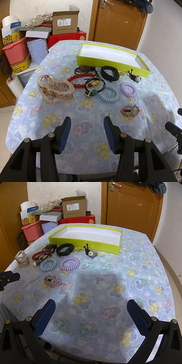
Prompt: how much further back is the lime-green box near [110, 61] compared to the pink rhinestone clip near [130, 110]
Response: 82 mm farther.

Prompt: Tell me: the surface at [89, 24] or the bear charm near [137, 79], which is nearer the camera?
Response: The bear charm near [137, 79] sits closer.

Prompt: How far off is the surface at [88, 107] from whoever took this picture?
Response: Estimated at 176 mm.

